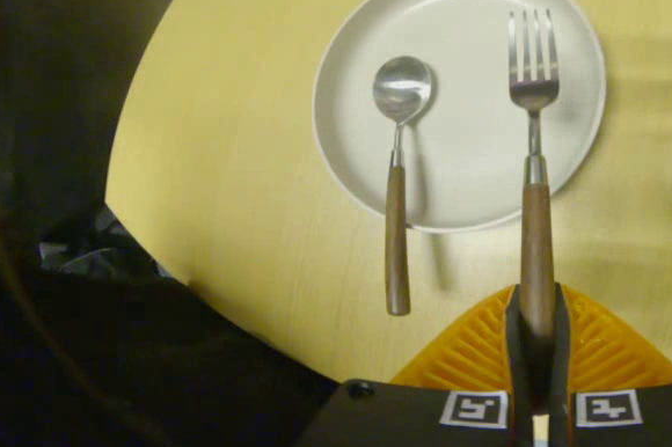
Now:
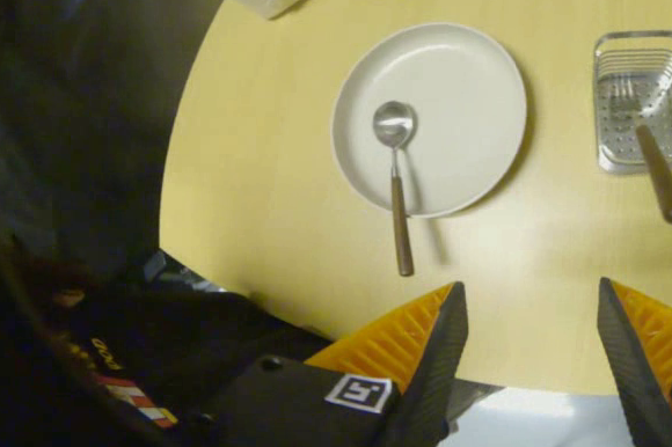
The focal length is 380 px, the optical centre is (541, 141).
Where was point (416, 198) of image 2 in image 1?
[421, 200]
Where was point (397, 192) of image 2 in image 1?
[397, 189]
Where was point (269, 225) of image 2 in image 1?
[223, 200]
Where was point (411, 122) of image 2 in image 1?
[429, 89]
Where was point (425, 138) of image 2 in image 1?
[444, 114]
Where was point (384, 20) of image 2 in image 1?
out of view
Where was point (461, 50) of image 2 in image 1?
[512, 4]
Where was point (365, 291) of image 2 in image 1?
[333, 308]
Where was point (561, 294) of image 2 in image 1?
hidden
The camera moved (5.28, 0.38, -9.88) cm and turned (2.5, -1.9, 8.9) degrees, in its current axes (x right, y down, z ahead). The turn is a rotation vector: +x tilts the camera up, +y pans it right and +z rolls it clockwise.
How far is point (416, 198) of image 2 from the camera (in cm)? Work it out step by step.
Match in image 1: (421, 200)
Lens distortion: too large to triangulate
Depth by eye ~ 34.8 cm
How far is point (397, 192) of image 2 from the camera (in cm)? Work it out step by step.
Match in image 1: (397, 189)
Lens distortion: too large to triangulate
Depth by eye ~ 31.8 cm
